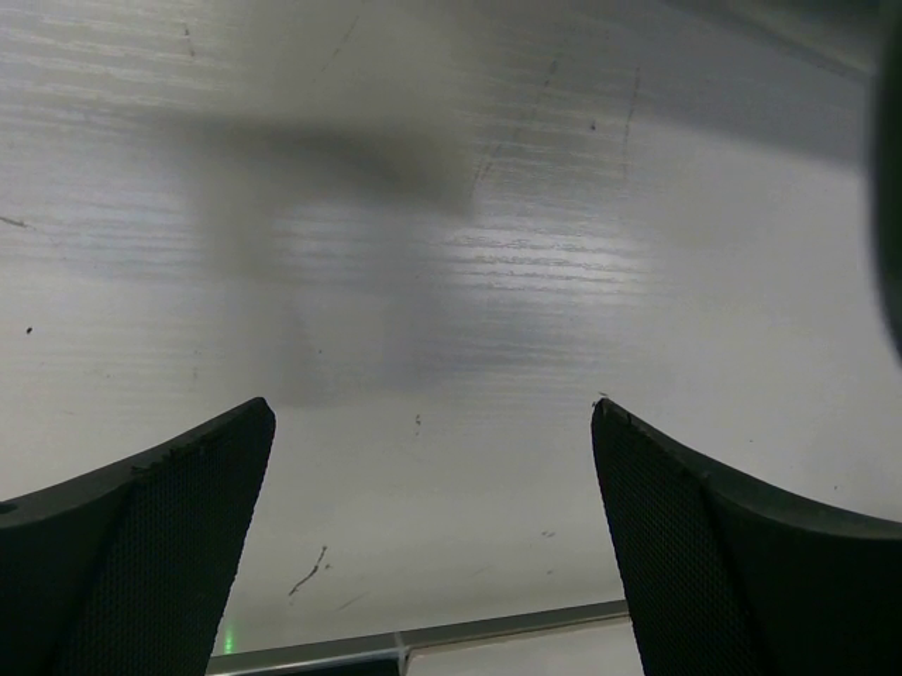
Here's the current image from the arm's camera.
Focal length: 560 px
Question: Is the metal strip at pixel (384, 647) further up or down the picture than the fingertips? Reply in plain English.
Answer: In the picture, the metal strip at pixel (384, 647) appears further down.

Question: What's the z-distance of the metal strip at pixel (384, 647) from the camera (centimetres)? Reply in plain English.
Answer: It's 32.3 cm away.

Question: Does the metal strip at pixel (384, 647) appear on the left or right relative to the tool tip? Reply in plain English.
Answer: Left for the metal strip at pixel (384, 647).

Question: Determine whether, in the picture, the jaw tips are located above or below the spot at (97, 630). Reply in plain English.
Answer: The jaw tips appear above the spot at (97, 630) in the picture.

